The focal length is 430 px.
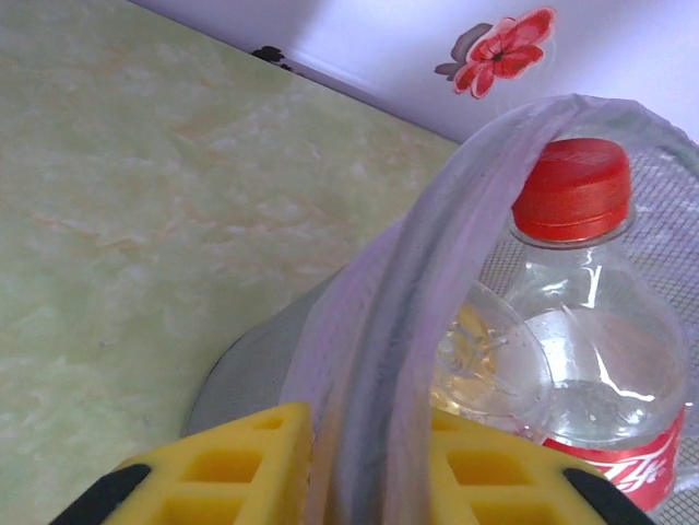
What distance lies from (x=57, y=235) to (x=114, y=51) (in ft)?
0.55

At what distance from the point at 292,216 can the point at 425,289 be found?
0.33 m

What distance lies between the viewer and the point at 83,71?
0.34m

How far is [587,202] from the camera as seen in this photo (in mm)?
108

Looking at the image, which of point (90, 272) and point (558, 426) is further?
point (90, 272)

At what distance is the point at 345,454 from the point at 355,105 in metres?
0.45

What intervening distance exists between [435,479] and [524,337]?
8.2cm

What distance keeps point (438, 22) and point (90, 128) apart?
0.32m

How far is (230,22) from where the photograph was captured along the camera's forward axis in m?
0.41

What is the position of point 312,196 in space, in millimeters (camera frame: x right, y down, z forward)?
(-35, -63, 410)

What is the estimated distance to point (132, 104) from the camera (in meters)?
0.35

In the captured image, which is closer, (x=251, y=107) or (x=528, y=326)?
(x=528, y=326)

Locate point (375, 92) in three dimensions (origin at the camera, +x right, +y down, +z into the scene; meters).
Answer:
(0.029, -0.190, 0.480)

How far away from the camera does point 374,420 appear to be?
68mm

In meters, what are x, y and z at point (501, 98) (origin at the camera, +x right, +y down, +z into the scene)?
(0.173, -0.185, 0.486)

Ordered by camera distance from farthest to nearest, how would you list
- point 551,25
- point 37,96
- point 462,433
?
point 551,25
point 37,96
point 462,433

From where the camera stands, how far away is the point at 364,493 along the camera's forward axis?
0.216 feet

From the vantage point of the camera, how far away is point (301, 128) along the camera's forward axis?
42.7 centimetres

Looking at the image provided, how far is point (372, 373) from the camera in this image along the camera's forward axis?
7.1 cm

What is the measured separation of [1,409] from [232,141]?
0.26 m

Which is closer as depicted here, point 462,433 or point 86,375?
point 462,433

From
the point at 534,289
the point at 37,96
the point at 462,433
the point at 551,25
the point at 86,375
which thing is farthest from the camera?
the point at 551,25

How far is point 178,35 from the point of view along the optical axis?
390mm
